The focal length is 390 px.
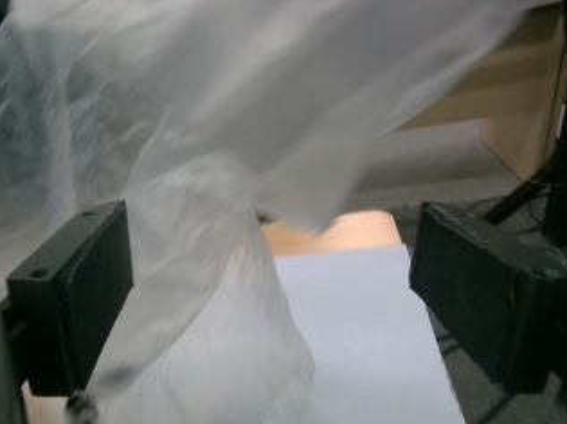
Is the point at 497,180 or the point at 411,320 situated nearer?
the point at 411,320

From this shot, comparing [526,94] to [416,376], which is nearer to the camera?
[416,376]

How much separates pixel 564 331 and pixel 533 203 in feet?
5.535

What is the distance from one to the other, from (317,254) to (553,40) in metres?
1.387

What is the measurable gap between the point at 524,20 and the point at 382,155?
922 mm

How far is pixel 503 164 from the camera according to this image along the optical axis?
72.99 inches

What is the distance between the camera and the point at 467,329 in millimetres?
90

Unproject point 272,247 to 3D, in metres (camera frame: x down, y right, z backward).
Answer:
(0.044, -0.015, -0.493)

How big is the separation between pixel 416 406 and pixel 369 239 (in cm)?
22.3

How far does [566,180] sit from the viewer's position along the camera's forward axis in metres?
1.225

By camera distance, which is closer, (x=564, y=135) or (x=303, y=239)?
(x=303, y=239)

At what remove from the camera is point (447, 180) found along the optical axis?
183.1 cm

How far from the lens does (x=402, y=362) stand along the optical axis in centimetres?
30.9

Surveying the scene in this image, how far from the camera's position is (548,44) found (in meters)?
1.359

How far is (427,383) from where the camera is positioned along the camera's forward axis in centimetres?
29.1

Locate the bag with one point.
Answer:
[211,203]

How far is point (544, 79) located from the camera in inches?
56.61

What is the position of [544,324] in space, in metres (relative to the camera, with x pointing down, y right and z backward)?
(0.020, 0.047, -0.075)
